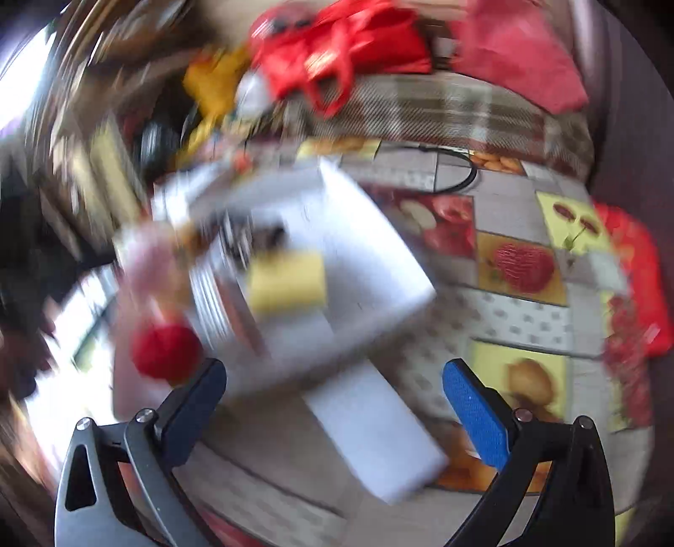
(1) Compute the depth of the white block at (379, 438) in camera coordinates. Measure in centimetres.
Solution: 14.0 centimetres.
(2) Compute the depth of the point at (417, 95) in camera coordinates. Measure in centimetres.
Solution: 40.5 centimetres.
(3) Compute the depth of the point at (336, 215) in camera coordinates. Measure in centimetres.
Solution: 29.6 centimetres.
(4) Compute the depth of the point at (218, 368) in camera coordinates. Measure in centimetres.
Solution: 9.9 centimetres.
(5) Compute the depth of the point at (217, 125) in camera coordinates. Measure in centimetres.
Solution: 70.2 centimetres.
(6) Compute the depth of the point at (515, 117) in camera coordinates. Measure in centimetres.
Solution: 31.9 centimetres.
